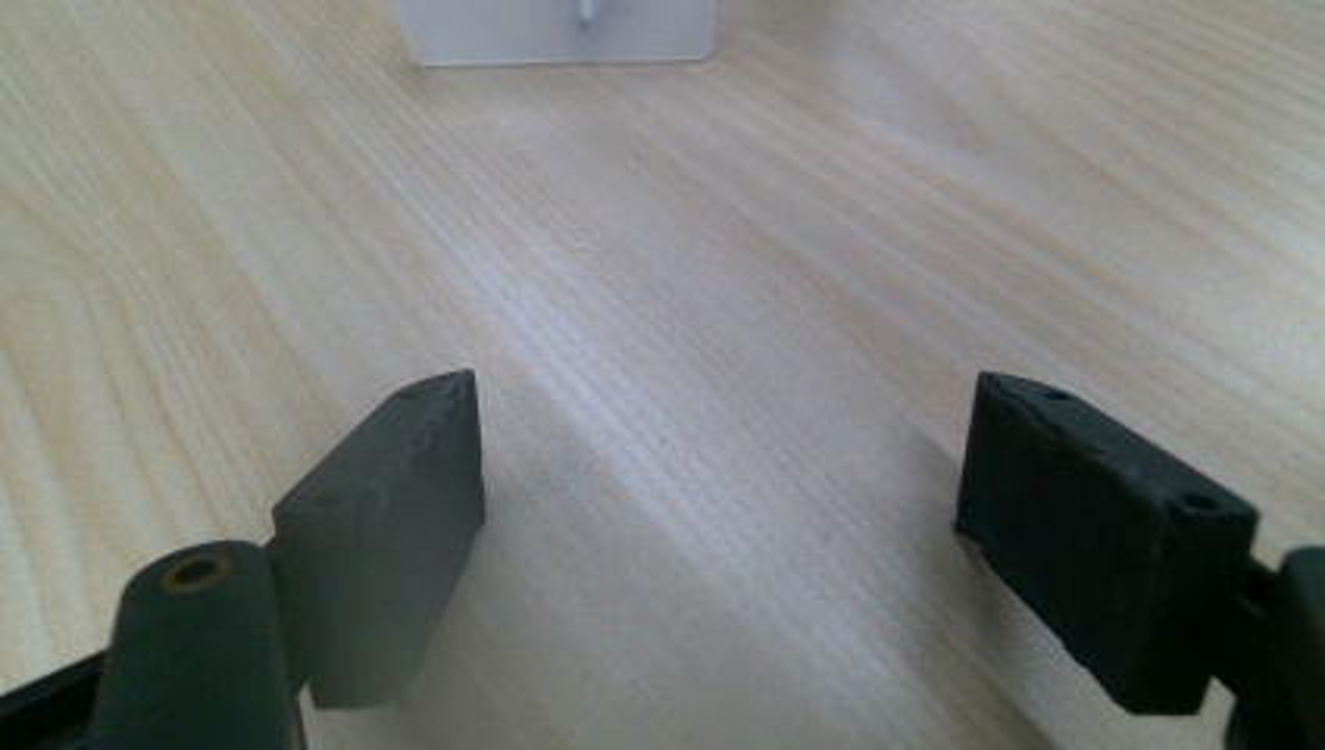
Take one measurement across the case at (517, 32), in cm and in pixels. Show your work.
Actual span ≈ 6.9 cm
Edges: (404, 32), (714, 32)
Span in the image = 714 − 404 = 310 px
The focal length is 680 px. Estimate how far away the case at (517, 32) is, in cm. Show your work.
Distance from the camera = focal length × actual span ÷ span in the image = 680 × 6.9 ÷ 310 = 15.1 cm
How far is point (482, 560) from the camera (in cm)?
10.1
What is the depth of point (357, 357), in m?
0.119
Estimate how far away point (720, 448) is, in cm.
11.0
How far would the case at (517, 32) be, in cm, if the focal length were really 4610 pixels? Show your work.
Distance from the camera = focal length × actual span ÷ span in the image = 4610 × 6.9 ÷ 310 = 102.6 cm
